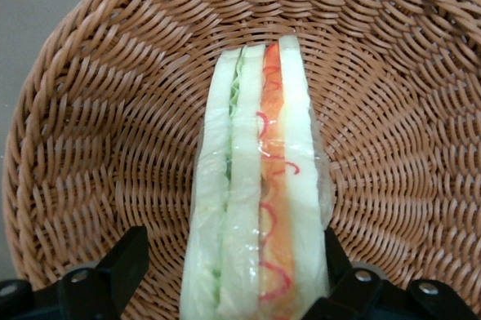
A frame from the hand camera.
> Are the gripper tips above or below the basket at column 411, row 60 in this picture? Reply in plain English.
The gripper tips appear below the basket at column 411, row 60 in the picture.
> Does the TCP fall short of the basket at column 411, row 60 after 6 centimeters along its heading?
no
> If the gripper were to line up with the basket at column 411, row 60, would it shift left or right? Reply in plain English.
To bring the tool in line with the basket at column 411, row 60, nudge it right.
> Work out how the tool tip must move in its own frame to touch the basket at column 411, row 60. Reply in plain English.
The fingertips will meet the basket at column 411, row 60 after a gripper-frame move of 10.6 centimeters right, 9.1 centimeters up and 4.4 centimeters forward.
